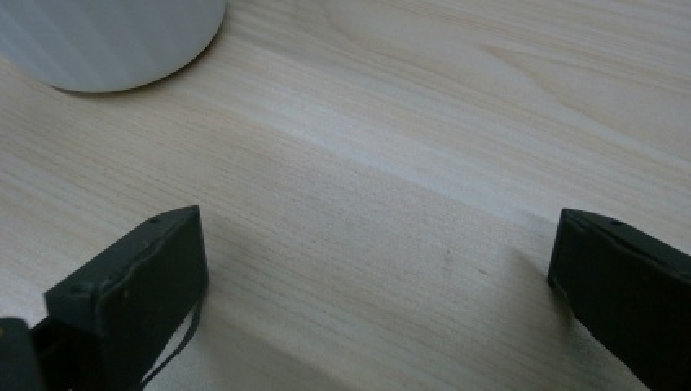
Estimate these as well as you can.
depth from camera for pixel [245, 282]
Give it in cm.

9.7 centimeters

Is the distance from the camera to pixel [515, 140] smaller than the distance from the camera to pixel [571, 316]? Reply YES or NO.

NO

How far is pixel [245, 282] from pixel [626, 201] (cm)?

11.8 centimeters

